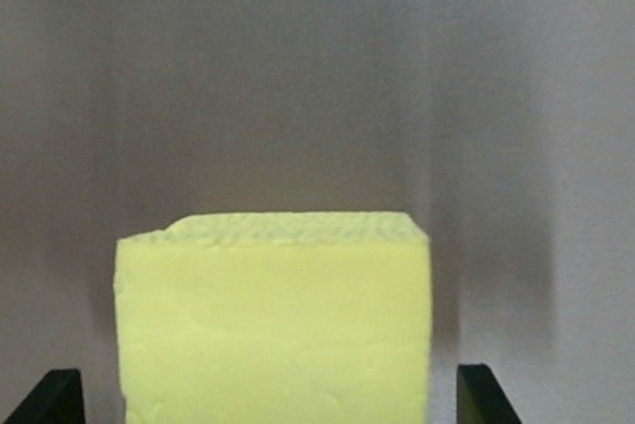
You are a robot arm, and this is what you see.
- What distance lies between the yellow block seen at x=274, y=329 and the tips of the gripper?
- It measures 2.2 in.
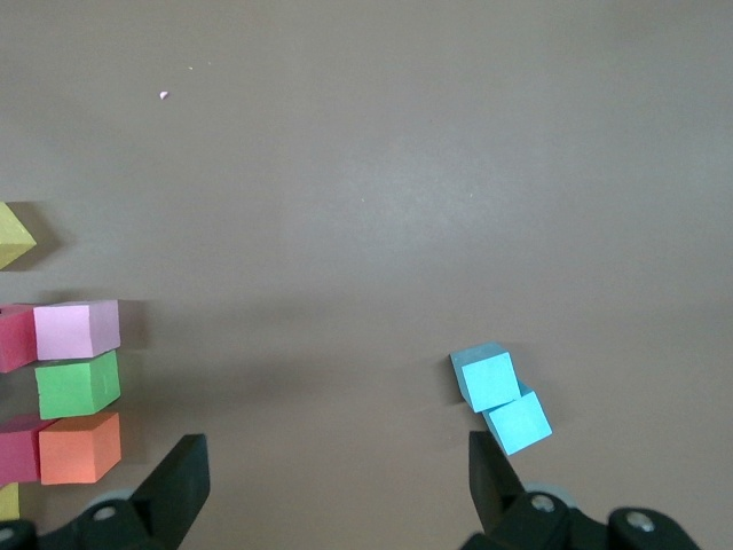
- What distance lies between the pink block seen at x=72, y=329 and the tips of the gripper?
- It measures 17.7 in.
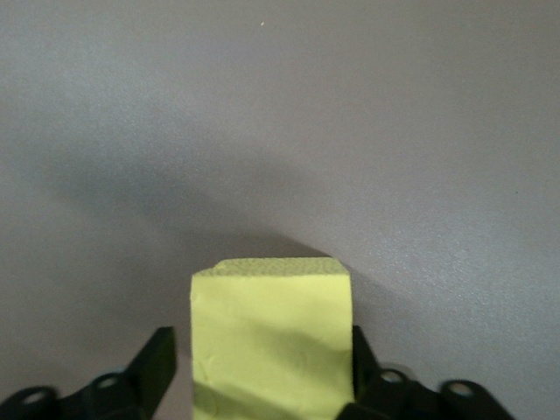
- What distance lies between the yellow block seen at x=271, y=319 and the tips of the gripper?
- It measures 1.9 in.
